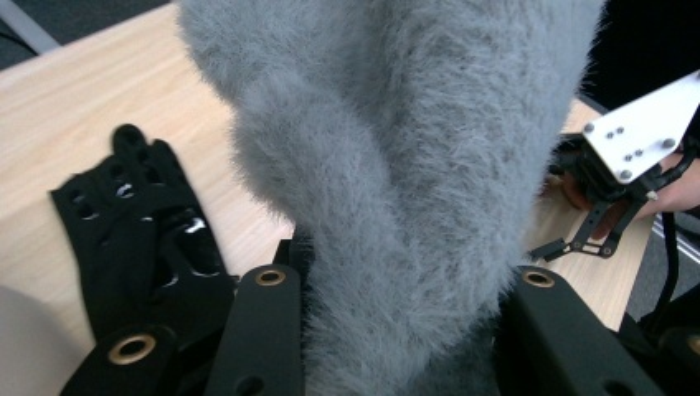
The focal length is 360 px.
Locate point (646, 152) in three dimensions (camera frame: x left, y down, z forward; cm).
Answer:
(-22.5, -3.5, 27.0)

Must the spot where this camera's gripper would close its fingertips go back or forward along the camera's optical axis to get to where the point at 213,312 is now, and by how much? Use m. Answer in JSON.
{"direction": "forward", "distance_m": 0.147}

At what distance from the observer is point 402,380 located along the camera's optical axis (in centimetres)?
7.0

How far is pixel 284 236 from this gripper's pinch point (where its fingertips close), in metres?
0.218

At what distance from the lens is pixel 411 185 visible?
0.238 ft

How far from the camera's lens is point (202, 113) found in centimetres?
36.7

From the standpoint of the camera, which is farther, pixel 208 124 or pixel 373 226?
pixel 208 124

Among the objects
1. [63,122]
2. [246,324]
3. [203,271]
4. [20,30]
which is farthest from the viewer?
[20,30]

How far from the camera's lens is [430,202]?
2.78 inches

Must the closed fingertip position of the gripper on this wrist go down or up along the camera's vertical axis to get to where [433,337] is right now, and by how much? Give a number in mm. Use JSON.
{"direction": "down", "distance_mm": 20}

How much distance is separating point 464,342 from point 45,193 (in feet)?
1.182

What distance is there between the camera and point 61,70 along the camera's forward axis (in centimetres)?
36.0

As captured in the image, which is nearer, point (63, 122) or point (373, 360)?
point (373, 360)

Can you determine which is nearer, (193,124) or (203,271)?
(203,271)

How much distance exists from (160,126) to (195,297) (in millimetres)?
183

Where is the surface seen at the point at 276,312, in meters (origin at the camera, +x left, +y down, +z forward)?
(0.013, 0.020, 0.063)

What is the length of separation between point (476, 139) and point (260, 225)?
0.274 meters

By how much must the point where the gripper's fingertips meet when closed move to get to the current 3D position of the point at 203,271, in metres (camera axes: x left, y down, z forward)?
(0.121, 0.048, 0.159)

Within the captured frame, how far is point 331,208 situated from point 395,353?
0.031m

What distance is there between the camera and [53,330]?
25.3 centimetres

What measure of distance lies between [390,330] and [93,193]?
0.309 metres

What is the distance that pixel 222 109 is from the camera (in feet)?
1.224

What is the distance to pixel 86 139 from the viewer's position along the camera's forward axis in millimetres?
328

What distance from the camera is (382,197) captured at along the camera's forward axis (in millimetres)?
74

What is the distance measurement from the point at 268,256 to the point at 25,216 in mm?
195

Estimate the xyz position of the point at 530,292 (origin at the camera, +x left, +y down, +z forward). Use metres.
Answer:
(-0.035, 0.018, 0.069)

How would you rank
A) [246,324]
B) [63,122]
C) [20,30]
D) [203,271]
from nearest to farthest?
[246,324] → [203,271] → [63,122] → [20,30]
